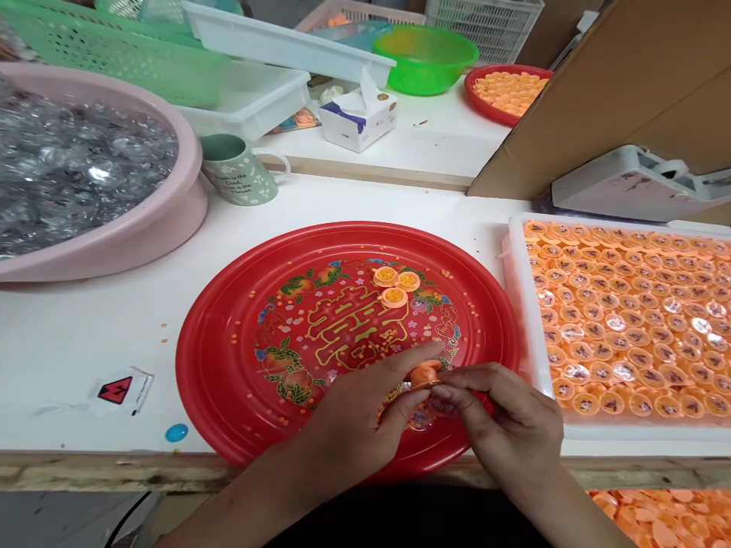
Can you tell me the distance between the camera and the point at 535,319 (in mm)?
276

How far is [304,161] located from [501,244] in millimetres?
421

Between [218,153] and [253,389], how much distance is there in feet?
1.44

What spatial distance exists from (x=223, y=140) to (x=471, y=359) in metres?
0.54

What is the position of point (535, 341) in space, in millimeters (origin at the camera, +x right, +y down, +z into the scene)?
(204, 108, 267)

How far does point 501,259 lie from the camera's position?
0.39m

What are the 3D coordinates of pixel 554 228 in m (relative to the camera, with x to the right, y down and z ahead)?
(0.281, -0.090, 0.326)

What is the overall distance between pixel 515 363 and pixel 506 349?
2.3 centimetres

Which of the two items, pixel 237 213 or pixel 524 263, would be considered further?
pixel 237 213

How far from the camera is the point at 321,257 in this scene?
0.39 m

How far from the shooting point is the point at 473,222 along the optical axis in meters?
0.44

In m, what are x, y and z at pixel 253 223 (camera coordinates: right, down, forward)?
(-0.192, -0.119, 0.446)

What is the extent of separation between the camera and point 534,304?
0.28 metres

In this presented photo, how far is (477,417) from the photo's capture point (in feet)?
0.59

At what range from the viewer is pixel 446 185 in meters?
0.45

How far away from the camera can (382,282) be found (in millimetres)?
359

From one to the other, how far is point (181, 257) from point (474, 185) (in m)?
0.52

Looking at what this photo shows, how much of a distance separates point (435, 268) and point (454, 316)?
0.10m

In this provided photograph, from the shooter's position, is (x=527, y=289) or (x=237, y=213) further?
(x=237, y=213)

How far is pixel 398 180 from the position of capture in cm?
46.0
